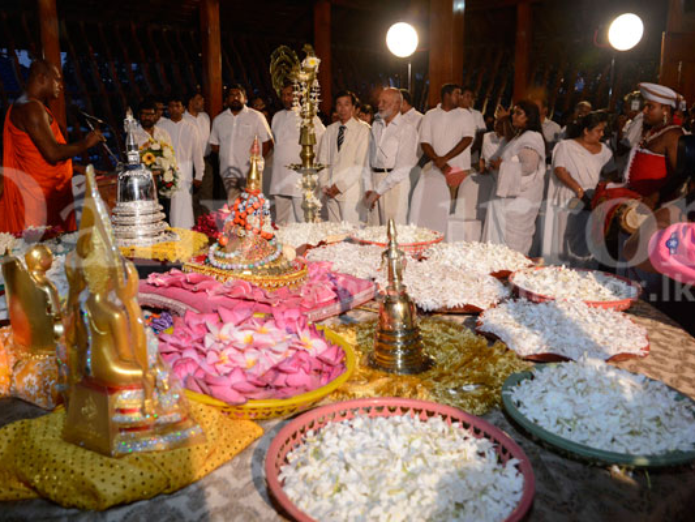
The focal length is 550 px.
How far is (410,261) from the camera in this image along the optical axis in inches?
104

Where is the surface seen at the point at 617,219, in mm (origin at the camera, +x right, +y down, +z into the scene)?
(1102, -168, 2273)

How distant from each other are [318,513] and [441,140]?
18.3ft

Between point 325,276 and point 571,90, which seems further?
point 571,90

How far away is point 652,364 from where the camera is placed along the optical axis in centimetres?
165

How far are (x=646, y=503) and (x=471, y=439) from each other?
325mm

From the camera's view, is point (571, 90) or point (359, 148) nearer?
point (359, 148)

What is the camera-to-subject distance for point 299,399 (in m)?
1.21

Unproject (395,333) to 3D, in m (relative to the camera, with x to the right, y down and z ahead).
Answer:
(0.14, 0.21, 1.57)

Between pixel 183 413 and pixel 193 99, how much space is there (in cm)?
696

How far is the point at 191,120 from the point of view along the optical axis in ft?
23.5

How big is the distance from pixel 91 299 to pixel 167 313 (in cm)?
84

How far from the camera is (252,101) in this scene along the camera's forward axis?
27.6 feet

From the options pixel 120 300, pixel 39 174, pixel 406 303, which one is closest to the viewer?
pixel 120 300

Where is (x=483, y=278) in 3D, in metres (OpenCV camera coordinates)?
(0.57, 0.07, 2.31)

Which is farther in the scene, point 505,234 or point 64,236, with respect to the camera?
point 505,234

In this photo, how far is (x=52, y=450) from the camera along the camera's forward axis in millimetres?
1043

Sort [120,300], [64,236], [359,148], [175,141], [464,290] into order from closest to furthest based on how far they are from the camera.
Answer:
[120,300] → [464,290] → [64,236] → [359,148] → [175,141]

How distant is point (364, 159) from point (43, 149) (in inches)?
114

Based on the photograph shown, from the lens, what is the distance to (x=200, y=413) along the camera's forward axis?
118cm

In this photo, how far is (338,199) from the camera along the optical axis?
530 centimetres

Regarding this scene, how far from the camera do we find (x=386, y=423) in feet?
3.85

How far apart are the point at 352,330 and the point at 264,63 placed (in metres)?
8.32
